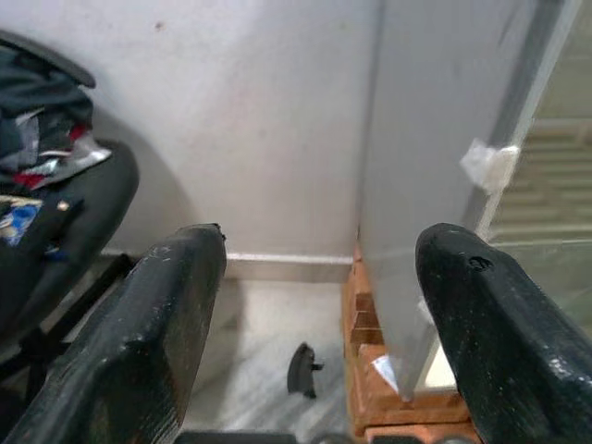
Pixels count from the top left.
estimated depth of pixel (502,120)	31.3 cm
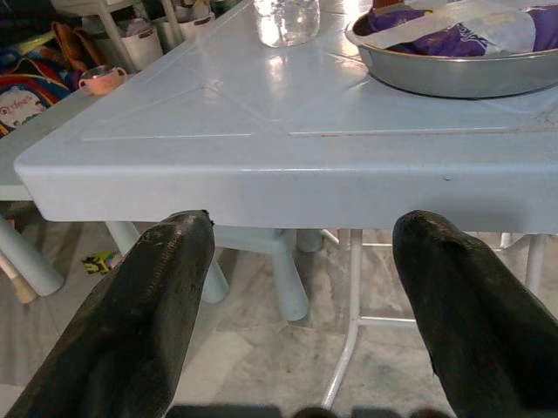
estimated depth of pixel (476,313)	6.3 cm
